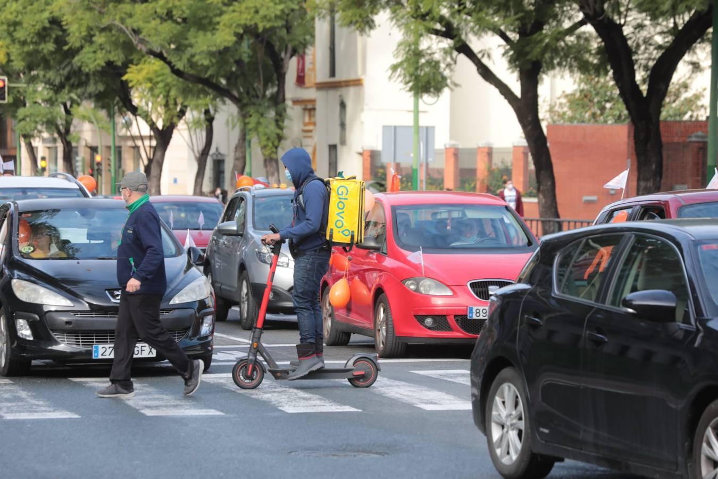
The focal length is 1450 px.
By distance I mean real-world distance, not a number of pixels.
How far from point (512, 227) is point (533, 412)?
27.1 ft

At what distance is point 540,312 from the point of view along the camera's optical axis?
754cm

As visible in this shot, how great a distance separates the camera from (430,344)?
1476 cm

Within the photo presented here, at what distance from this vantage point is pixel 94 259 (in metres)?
12.9

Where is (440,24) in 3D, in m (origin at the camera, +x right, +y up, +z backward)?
(1.59, 4.21, -28.42)

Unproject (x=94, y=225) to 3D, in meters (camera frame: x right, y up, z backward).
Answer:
(-2.47, 0.13, -13.55)

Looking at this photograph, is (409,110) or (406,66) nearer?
(406,66)

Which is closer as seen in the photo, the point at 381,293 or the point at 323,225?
the point at 323,225

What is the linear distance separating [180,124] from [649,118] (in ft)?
154

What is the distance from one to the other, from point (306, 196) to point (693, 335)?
217 inches

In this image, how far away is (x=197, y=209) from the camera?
2589 cm

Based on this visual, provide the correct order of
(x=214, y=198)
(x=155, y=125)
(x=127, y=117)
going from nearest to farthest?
(x=214, y=198)
(x=155, y=125)
(x=127, y=117)

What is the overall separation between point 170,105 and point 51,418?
132 ft

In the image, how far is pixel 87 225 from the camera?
1354cm

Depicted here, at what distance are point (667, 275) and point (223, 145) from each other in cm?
6094

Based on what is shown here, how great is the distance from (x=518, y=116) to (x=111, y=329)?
19008mm

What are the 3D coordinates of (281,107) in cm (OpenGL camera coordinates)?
(-244, 414, -4547)

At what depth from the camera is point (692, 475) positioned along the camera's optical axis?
612cm

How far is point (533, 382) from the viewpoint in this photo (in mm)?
7410

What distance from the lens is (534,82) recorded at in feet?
96.3

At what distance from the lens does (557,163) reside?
43.9 metres

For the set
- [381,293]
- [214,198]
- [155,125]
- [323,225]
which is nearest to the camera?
[323,225]

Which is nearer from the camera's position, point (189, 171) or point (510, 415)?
point (510, 415)
